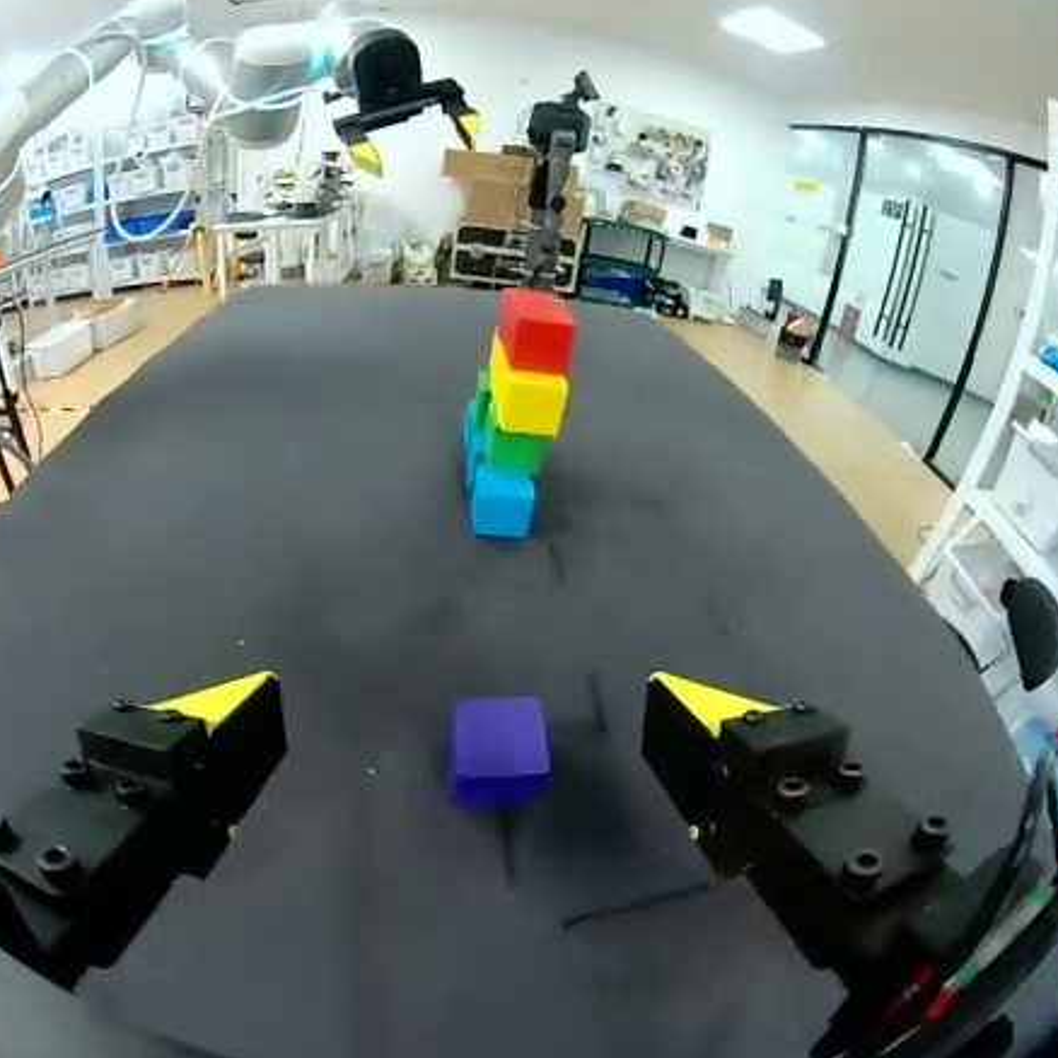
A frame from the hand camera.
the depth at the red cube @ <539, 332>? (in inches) 10 inches
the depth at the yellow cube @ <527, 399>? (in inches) 10 inches
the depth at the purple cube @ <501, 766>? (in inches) 6 inches
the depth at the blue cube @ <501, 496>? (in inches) 11 inches
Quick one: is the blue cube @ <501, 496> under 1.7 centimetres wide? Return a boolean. false
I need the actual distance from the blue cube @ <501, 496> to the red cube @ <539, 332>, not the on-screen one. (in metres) 0.09 metres
